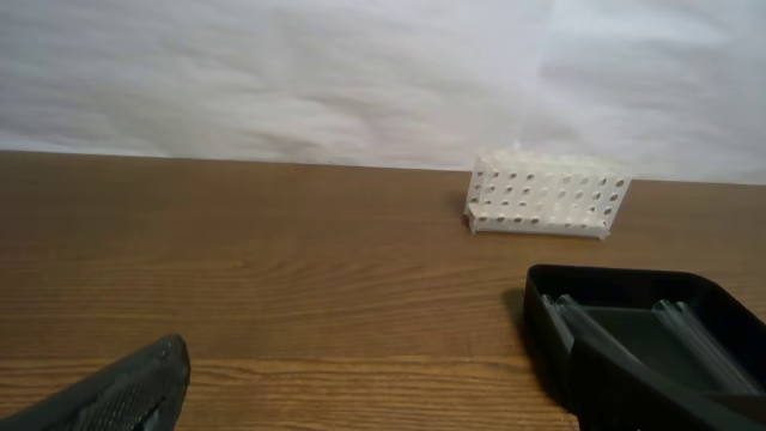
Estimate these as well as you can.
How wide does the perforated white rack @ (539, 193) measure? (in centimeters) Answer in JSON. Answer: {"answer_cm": 9.7}
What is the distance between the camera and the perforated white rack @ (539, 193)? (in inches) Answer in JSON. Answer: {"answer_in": 18.4}
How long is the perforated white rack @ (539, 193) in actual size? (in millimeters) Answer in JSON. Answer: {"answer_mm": 187}
